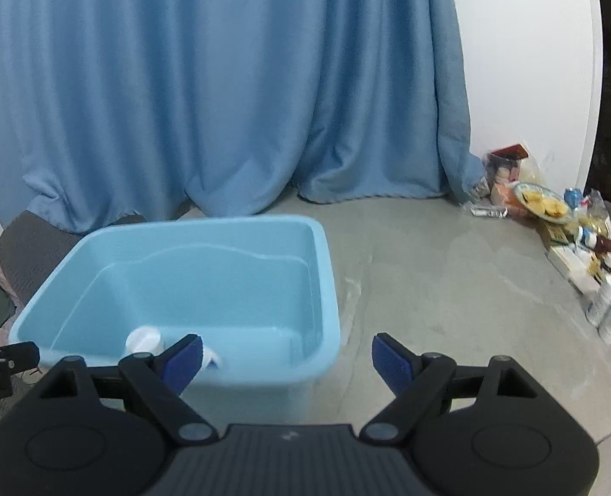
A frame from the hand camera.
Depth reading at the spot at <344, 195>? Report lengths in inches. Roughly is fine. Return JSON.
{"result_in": 33}
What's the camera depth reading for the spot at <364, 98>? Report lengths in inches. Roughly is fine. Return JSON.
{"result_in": 27}
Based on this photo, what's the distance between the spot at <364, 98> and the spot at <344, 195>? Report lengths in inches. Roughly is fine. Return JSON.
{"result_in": 10}
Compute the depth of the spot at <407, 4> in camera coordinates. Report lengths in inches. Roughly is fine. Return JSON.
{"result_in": 22}
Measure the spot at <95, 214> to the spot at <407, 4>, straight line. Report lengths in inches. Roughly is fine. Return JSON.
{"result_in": 39}
